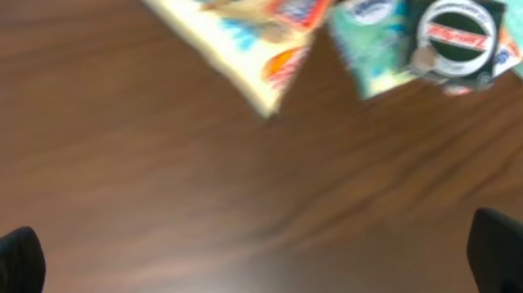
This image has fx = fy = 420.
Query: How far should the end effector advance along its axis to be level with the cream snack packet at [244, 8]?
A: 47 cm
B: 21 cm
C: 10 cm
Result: B
